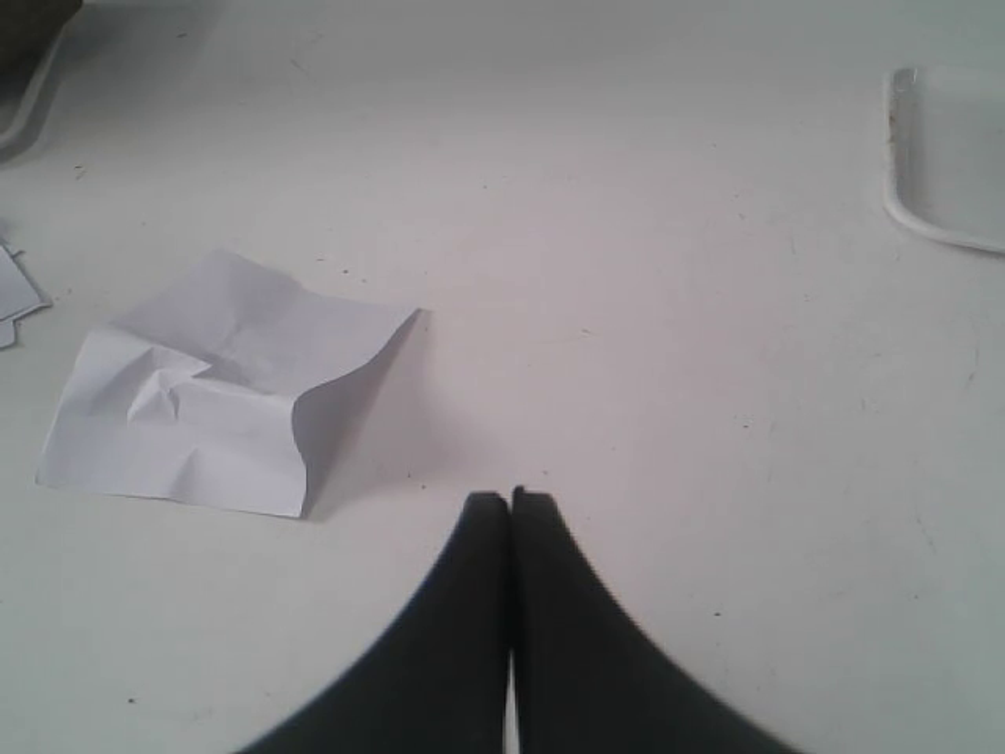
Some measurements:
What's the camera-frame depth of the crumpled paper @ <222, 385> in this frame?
28 cm
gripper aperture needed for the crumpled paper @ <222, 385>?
11 cm
